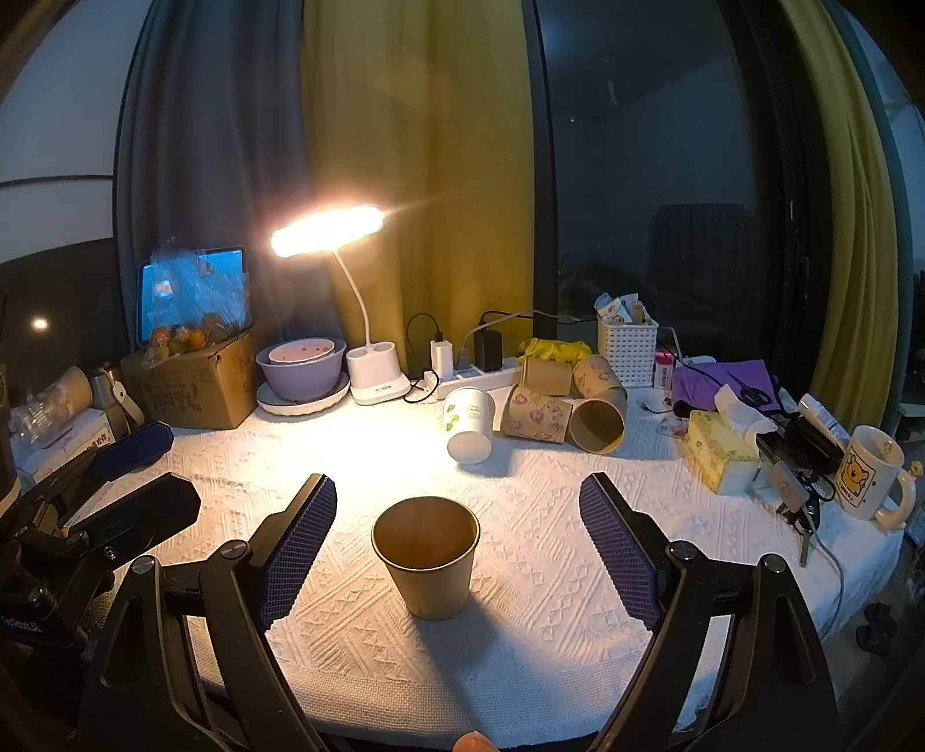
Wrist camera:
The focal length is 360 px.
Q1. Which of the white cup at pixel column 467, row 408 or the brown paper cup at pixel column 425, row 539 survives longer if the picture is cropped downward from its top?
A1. The brown paper cup.

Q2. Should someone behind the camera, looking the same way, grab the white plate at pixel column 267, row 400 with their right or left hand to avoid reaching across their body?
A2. Left.

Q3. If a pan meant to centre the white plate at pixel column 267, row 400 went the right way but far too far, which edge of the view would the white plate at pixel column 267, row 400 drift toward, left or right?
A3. Right.

